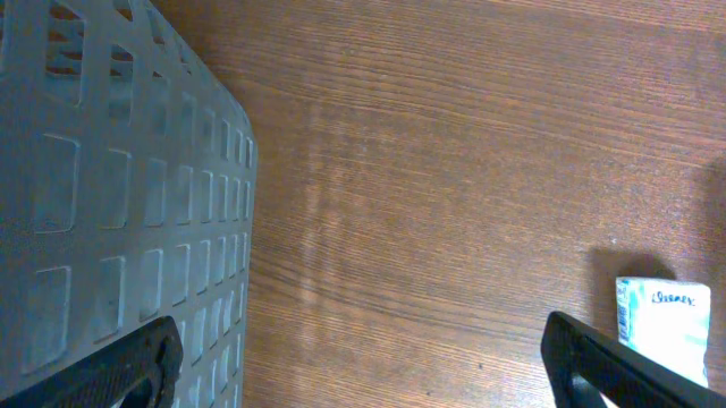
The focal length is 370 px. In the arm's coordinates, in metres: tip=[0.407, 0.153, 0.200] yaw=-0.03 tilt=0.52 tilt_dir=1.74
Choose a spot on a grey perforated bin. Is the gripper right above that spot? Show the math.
Grey perforated bin: at (129, 153)
Where the gripper would land: (392, 259)
Offset right in the image ≈ -0.091 m
Offset up in the image ≈ 0.054 m
Image right, in the arm's axes = (cos(yaw), sin(yaw)) = (cos(-0.03), sin(-0.03)) = (1.000, -0.030)
Image up, in the arm's axes = (-sin(yaw), cos(yaw)) = (0.030, 1.000)
Move = offset right × image right + offset up × image up = -0.091 × (1.000, -0.030) + 0.054 × (0.030, 1.000) = (-0.089, 0.057) m
New position = tip + move = (0.407, 0.153) + (-0.089, 0.057) = (0.318, 0.210) m
Distance to move = √((-0.089)² + 0.057²) = 0.106 m
Lined up (within 0.02 m)? 0.106 ≥ 0.02, so no
